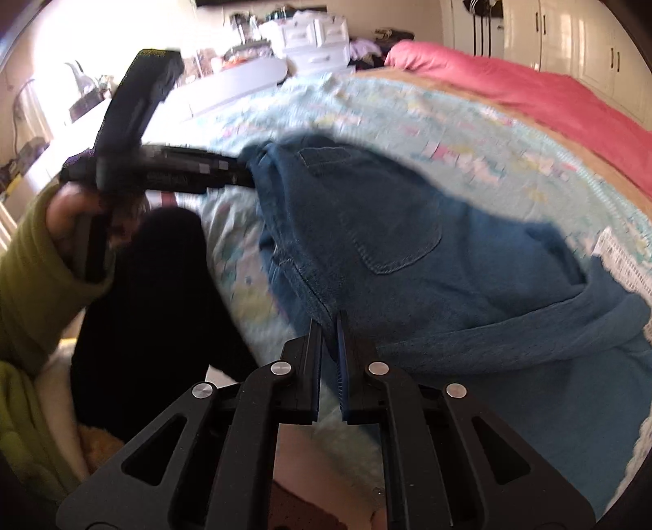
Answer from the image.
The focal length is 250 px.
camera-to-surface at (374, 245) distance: 15.8 cm.
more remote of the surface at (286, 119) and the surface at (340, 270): The surface at (286, 119).
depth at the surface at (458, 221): 18.0 cm.
